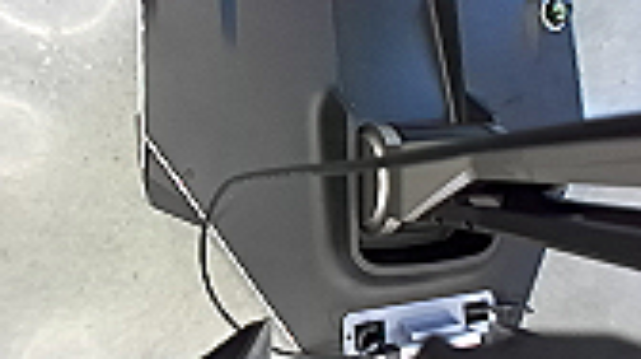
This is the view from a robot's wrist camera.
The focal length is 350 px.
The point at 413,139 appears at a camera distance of 355 mm.
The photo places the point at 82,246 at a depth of 645 mm.
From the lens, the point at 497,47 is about 515 mm away.
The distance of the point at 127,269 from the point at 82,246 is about 90 mm.
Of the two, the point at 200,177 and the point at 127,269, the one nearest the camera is the point at 200,177.
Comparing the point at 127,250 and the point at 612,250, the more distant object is the point at 127,250.
